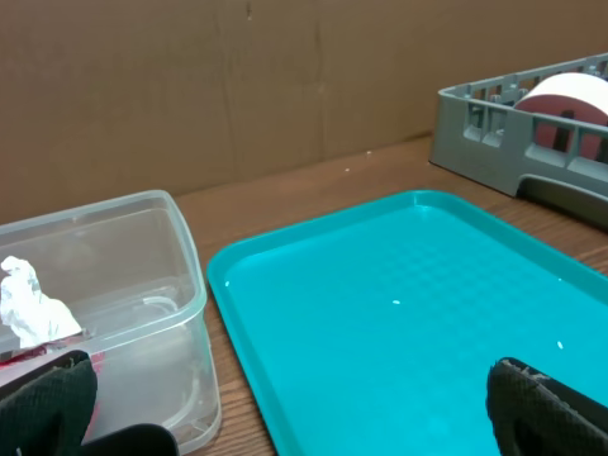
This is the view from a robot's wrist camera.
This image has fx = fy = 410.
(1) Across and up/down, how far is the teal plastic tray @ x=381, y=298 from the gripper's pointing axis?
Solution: right: 7.8 centimetres, down: 14.3 centimetres
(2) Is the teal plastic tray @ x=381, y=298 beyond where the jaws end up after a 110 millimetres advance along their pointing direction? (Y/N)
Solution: Y
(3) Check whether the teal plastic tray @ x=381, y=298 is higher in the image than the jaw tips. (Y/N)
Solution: Y
